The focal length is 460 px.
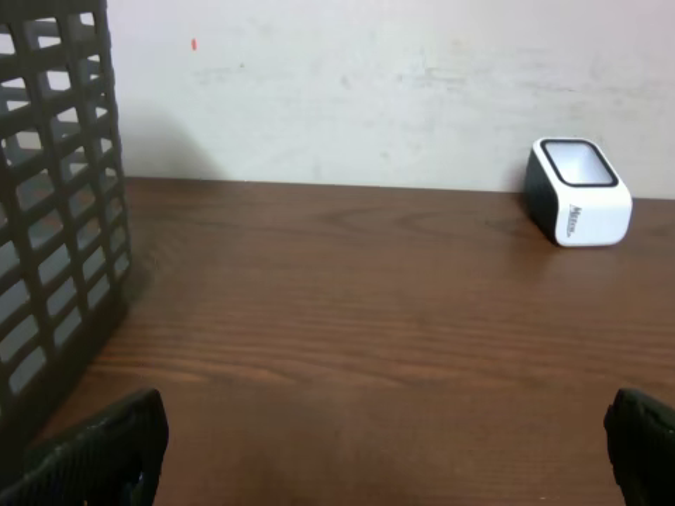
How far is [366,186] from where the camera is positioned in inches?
24.08

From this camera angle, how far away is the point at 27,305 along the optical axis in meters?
0.263

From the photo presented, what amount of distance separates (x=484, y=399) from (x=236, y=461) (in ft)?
0.532

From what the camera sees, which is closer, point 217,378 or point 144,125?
point 217,378

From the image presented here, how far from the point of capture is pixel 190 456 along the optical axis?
271 millimetres

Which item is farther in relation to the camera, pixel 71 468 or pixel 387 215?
pixel 387 215

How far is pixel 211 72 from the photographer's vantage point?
0.560 metres

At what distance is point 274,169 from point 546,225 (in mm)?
349

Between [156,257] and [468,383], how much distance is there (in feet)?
1.020

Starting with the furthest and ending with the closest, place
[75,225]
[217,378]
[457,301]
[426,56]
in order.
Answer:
[426,56] → [457,301] → [217,378] → [75,225]

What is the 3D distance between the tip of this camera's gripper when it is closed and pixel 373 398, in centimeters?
22.0

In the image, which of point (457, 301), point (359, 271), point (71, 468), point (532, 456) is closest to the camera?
point (71, 468)

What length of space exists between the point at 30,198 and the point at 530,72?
516mm

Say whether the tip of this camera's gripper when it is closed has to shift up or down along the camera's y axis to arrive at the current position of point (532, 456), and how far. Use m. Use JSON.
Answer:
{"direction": "down", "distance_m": 0.089}

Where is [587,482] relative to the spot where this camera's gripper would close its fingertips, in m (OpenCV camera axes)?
(0.135, 0.099, 0.154)

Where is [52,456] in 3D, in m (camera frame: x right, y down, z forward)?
(-0.043, 0.031, 0.074)

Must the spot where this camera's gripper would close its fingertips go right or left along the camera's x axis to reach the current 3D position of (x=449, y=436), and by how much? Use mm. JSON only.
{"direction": "right", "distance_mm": 61}

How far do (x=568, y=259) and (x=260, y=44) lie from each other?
422 millimetres

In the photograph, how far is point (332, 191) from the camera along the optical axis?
1.937 feet

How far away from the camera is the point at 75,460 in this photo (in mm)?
77

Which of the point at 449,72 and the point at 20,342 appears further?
the point at 449,72

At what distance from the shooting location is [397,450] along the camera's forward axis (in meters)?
0.270

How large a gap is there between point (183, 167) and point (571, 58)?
0.507 m

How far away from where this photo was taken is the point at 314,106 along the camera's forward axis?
0.571m

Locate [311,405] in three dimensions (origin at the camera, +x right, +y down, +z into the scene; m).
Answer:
(-0.016, 0.099, 0.300)

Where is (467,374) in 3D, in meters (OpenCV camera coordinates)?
(0.094, 0.088, 0.321)

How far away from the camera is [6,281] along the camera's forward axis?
243 millimetres
